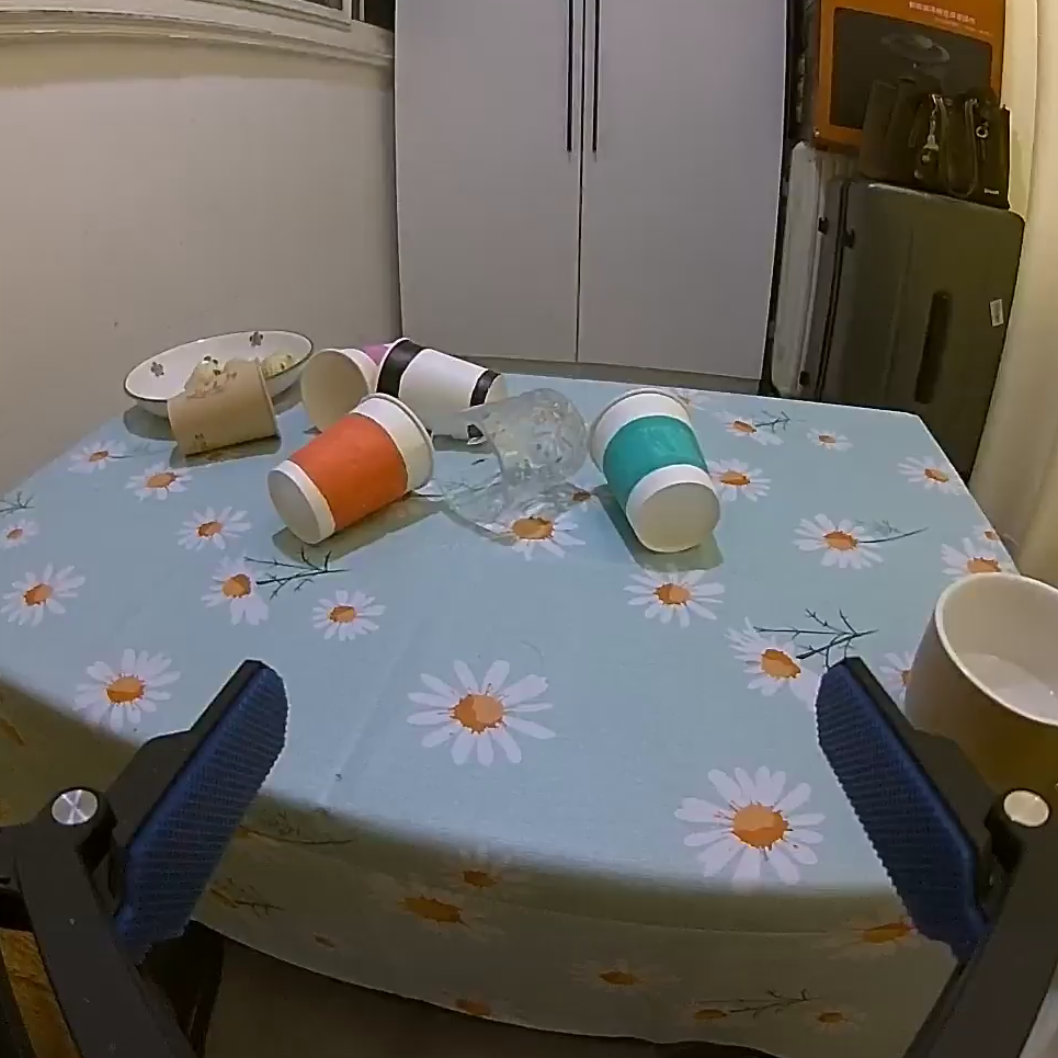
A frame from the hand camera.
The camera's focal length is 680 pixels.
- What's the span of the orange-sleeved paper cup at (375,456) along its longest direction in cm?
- I'd put the orange-sleeved paper cup at (375,456) at 10.8 centimeters.
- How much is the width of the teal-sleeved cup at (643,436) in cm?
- 5.9 centimeters wide.
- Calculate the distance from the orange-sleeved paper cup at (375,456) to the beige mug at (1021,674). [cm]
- Looks like 39.0 centimeters.
